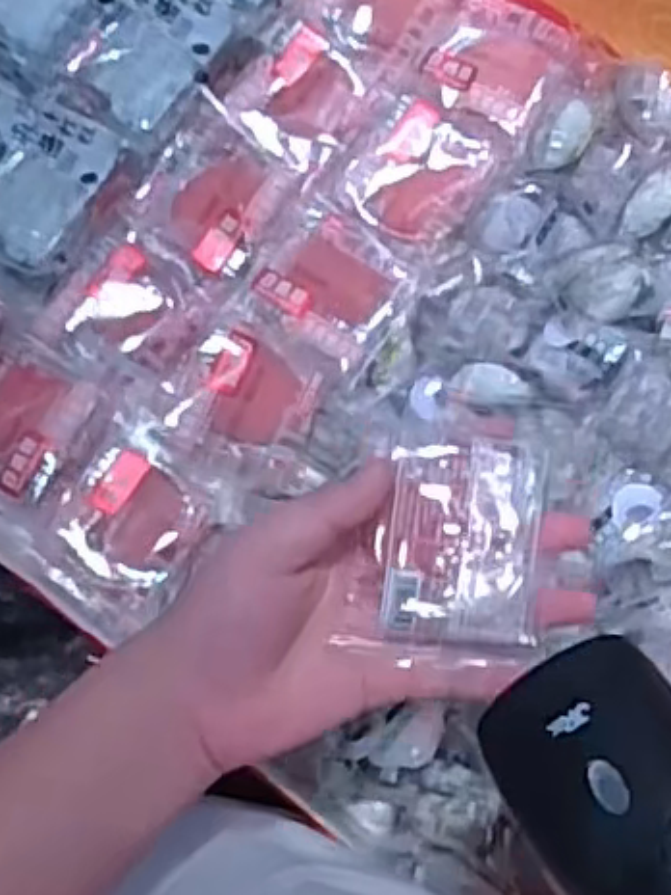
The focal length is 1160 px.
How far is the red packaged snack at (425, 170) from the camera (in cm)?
64.7
